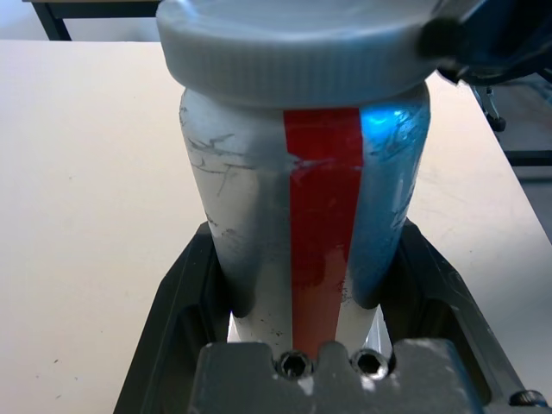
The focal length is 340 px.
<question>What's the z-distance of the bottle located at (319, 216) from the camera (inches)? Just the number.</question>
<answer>2.9</answer>
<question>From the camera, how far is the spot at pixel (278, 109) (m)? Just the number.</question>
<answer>0.062</answer>
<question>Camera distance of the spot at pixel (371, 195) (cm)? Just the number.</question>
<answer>7.3</answer>
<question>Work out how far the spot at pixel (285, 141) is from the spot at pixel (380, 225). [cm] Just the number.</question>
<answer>3.4</answer>
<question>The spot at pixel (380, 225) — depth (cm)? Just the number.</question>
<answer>8.2</answer>
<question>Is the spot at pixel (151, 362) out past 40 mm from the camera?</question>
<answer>yep</answer>
